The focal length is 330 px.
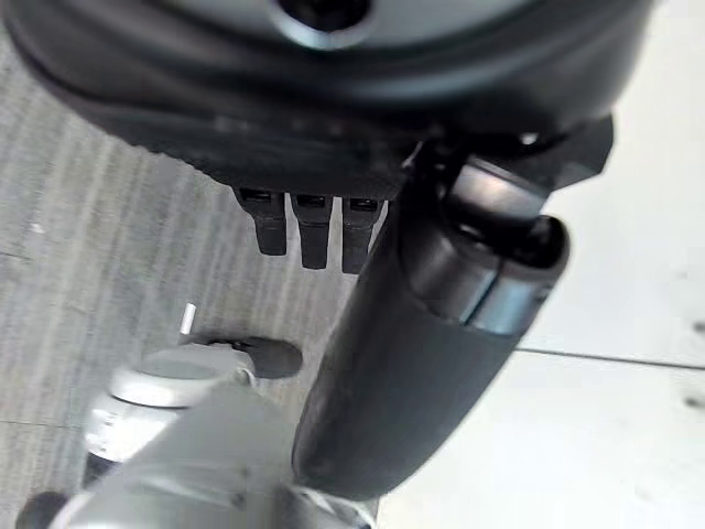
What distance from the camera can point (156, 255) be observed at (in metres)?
0.533

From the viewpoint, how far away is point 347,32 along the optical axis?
39mm

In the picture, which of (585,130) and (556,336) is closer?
(585,130)

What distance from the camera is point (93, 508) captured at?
97 mm

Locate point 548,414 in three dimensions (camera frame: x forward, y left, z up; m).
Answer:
(0.389, -0.211, -0.161)

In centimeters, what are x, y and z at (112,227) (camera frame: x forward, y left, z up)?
(51.4, 39.2, 7.6)

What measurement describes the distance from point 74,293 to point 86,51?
60.2 cm

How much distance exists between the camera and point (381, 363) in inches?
2.43

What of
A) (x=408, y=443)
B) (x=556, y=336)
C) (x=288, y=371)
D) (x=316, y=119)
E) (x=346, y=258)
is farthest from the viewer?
(x=288, y=371)

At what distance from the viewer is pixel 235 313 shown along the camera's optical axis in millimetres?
568

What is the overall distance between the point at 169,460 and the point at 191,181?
1.765 ft

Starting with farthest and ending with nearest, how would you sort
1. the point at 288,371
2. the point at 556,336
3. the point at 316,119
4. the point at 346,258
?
the point at 288,371
the point at 556,336
the point at 346,258
the point at 316,119

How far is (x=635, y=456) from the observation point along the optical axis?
0.983 feet

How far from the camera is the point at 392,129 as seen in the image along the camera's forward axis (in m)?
0.049

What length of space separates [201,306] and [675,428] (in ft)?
1.984

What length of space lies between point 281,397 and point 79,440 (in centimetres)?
28.8

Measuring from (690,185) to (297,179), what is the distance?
39.4 cm

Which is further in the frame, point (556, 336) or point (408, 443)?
point (556, 336)

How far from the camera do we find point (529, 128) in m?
0.050

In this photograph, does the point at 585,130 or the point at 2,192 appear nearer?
the point at 585,130

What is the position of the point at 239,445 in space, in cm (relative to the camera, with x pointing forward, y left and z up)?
(14.2, 5.4, -7.2)

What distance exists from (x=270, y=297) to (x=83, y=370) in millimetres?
284

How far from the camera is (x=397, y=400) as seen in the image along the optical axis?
0.215 feet
